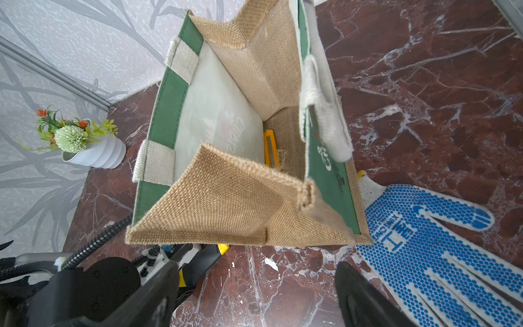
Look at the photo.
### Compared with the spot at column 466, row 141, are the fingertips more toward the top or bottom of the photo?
The fingertips are nearer the bottom of the photo than the spot at column 466, row 141.

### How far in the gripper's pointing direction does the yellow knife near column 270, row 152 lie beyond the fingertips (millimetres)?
It's 274mm.

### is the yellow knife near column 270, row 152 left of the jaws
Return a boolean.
False

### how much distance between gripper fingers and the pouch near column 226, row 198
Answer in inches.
It's 3.2in.

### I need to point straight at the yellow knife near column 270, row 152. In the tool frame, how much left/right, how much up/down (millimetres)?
It's 28mm to the right and 56mm down.

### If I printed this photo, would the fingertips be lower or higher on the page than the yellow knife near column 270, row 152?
In the photo, the fingertips appear lower than the yellow knife near column 270, row 152.

